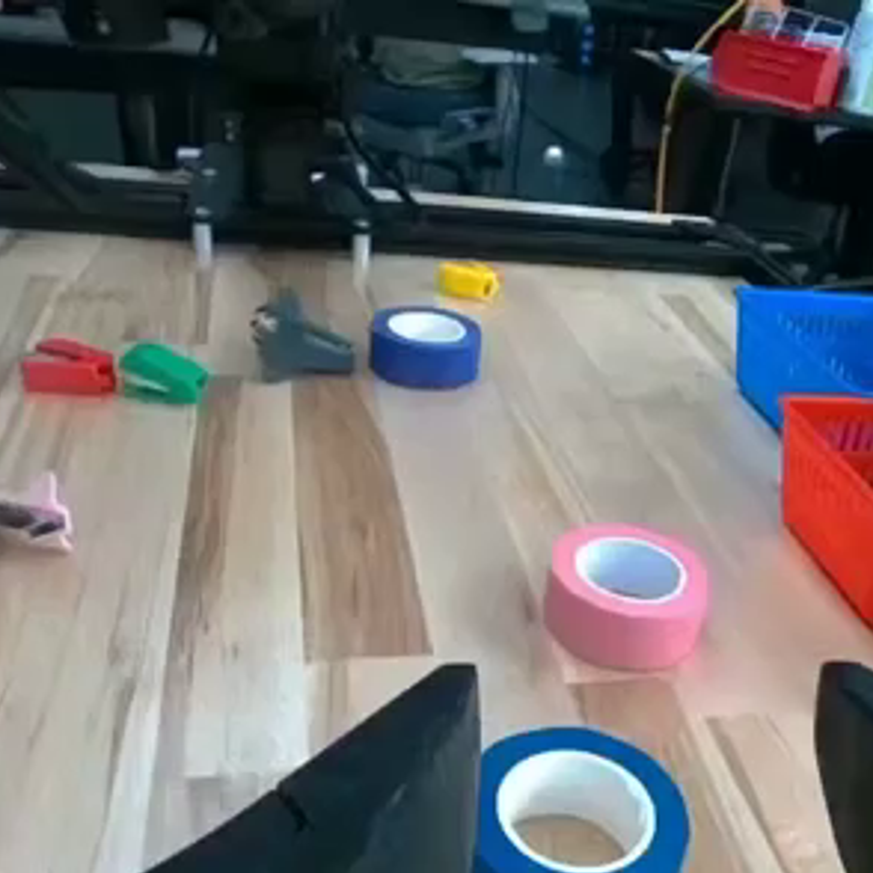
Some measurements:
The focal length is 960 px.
Is the left half of the image free of the pink tape roll?
(1) no (2) yes
Answer:
(2) yes
To centre the pink tape roll in the frame, would a right or left pan of the camera help?
(1) left (2) right
Answer:
(2) right
